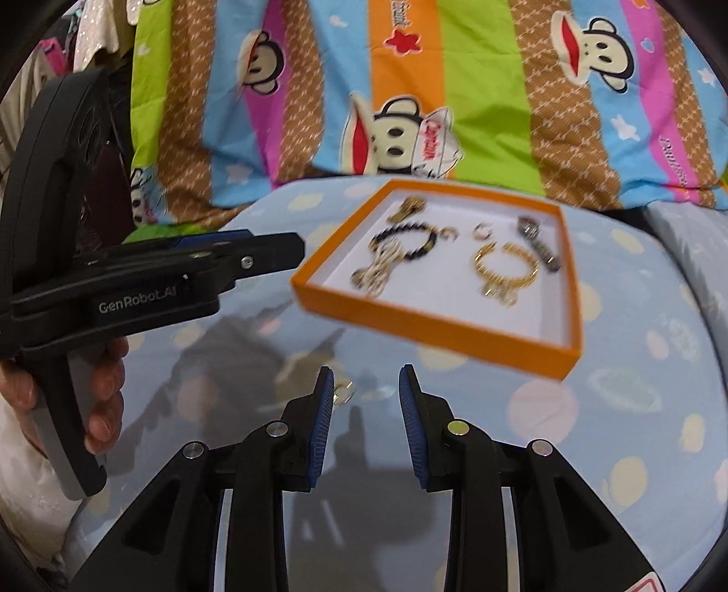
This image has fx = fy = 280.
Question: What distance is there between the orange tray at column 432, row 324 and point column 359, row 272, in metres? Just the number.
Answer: 0.097

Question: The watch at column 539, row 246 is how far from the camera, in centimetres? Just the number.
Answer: 23.2

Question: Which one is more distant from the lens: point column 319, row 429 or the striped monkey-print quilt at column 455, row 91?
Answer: striped monkey-print quilt at column 455, row 91

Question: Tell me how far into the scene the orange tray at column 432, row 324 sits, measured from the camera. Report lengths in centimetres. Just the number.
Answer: 16.7

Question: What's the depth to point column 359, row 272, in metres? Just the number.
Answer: 0.243

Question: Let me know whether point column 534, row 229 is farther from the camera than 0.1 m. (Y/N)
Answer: Y.

